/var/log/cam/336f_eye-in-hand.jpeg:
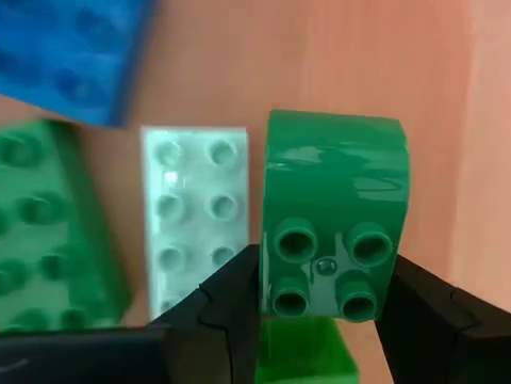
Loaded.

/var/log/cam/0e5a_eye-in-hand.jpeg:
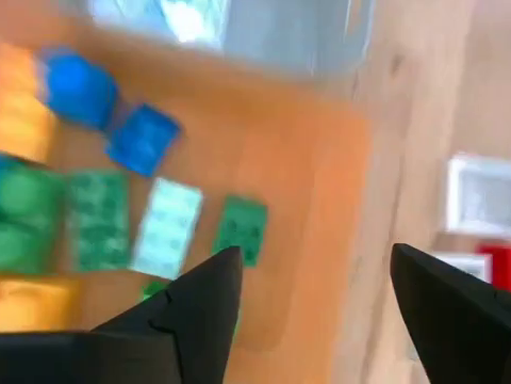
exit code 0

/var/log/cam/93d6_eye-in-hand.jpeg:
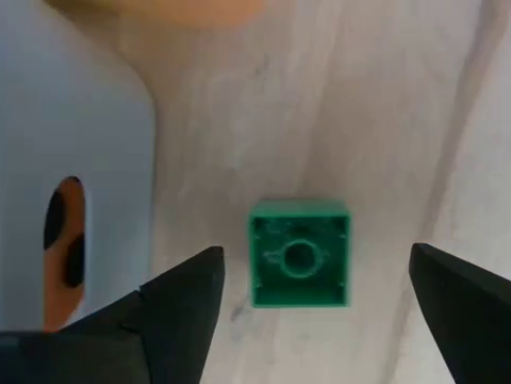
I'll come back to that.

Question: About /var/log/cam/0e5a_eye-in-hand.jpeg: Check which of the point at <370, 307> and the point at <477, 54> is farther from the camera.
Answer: The point at <477, 54>.

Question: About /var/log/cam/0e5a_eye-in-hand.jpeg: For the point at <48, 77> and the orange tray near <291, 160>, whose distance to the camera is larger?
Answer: The orange tray near <291, 160>.

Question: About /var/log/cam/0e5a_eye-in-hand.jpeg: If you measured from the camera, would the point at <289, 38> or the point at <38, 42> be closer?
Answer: The point at <38, 42>.

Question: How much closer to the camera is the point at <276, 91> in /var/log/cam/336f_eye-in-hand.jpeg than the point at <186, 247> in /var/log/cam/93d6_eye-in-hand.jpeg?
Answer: 0.022 m.

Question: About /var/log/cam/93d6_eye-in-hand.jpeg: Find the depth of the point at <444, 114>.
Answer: About 0.118 m.

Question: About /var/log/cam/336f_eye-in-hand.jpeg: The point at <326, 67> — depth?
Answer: About 0.112 m.

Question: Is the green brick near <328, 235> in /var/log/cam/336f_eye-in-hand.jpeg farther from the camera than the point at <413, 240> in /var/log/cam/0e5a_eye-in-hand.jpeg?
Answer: No.

